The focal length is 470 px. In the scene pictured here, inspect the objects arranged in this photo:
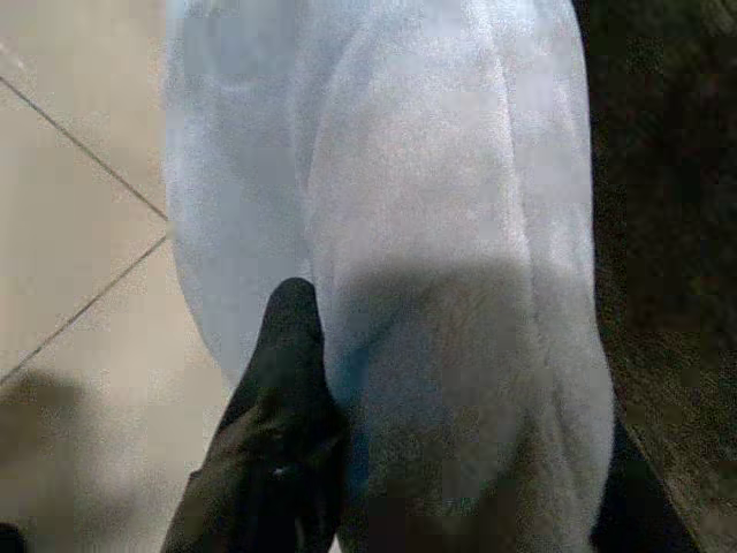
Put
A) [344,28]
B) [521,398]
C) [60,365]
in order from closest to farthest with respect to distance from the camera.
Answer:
1. [521,398]
2. [344,28]
3. [60,365]

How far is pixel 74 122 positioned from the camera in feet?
1.923

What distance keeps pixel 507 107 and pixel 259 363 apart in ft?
0.160

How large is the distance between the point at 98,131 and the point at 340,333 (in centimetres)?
64.5

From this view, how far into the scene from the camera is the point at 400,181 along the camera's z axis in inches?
2.38

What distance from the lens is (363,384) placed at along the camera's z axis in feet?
0.199

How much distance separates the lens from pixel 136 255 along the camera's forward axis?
1.802 feet

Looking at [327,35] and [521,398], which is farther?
[327,35]

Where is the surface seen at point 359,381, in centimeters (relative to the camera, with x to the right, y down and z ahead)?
(-0.1, 1.4, 6.1)

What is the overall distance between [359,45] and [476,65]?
1.8 centimetres

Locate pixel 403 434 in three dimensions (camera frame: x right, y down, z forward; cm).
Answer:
(0.4, 2.0, 5.7)

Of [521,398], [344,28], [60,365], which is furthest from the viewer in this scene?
[60,365]

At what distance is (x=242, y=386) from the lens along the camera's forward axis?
6.3cm

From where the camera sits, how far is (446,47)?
0.065 metres

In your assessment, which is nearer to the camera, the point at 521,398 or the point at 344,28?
the point at 521,398

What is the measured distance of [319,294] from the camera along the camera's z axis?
69 millimetres

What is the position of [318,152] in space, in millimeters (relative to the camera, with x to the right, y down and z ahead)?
(-8, -18, 72)

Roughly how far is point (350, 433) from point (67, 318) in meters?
0.580

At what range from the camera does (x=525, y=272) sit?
0.056 metres

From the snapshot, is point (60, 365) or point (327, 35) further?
point (60, 365)

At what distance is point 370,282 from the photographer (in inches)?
2.36
